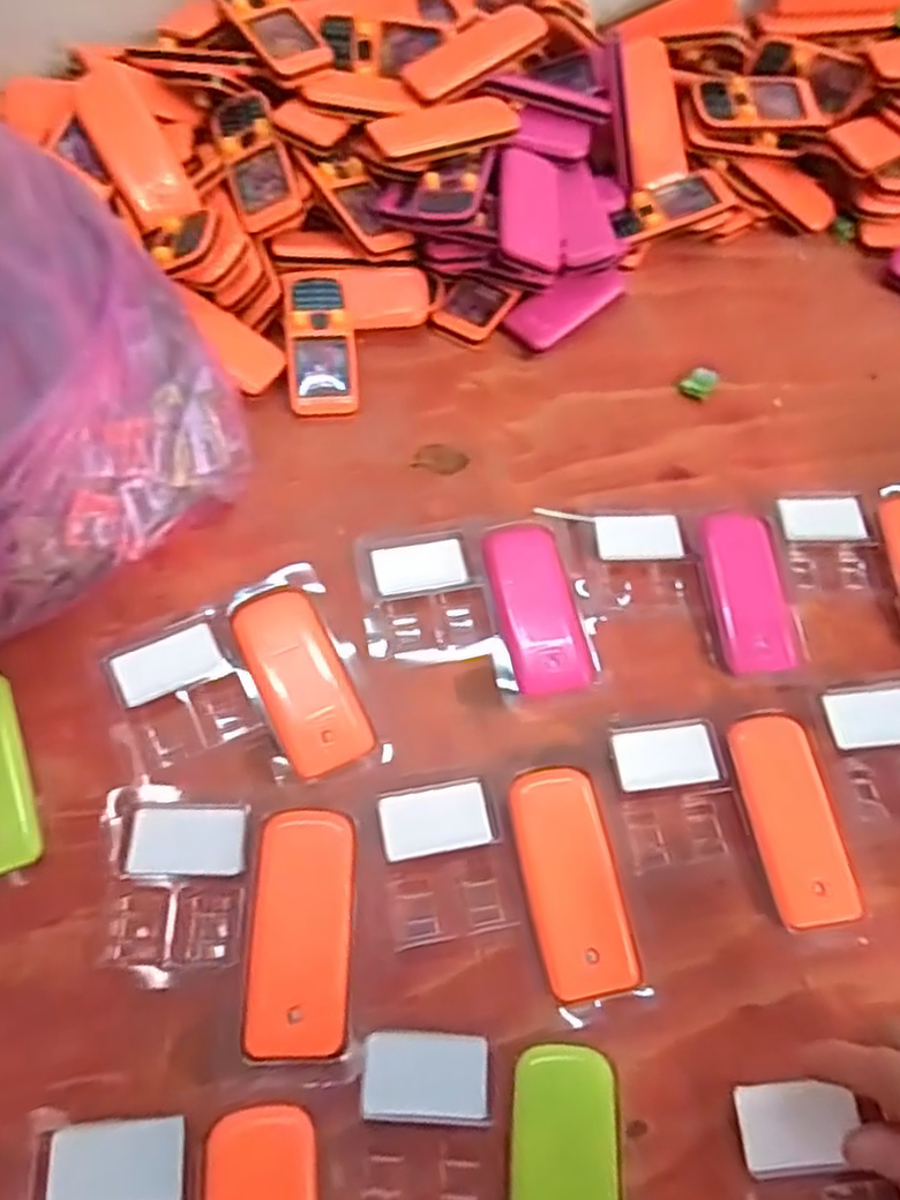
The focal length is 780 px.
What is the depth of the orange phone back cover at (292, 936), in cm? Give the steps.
Edges: (306, 810), (293, 1062)
Physical span parallel to the image plane ≈ 11.7 cm
Apparent span = √((306 − 293)² + (1062 − 810)²) = 252 px
Depth = focal length × physical span ÷ apparent span = 780 × 11.7 ÷ 252 = 36.2 cm
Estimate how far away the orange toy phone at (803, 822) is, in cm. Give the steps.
Edges: (756, 715), (825, 927)
Physical span parallel to the image plane ≈ 11.6 cm
Apparent span = √((825 − 756)² + (927 − 715)²) = 223 px
Depth = focal length × physical span ÷ apparent span = 780 × 11.6 ÷ 223 = 40.6 cm
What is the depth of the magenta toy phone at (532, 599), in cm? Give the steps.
Edges: (510, 525), (562, 694)
Physical span parallel to the image plane ≈ 10.2 cm
Apparent span = √((562 − 510)² + (694 − 525)²) = 177 px
Depth = focal length × physical span ÷ apparent span = 780 × 10.2 ÷ 177 = 44.9 cm
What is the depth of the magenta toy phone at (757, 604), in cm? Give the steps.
Edges: (730, 512), (765, 674)
Physical span parallel to the image plane ≈ 10.0 cm
Apparent span = √((765 − 730)² + (674 − 512)²) = 166 px
Depth = focal length × physical span ÷ apparent span = 780 × 10.0 ÷ 166 = 47.0 cm
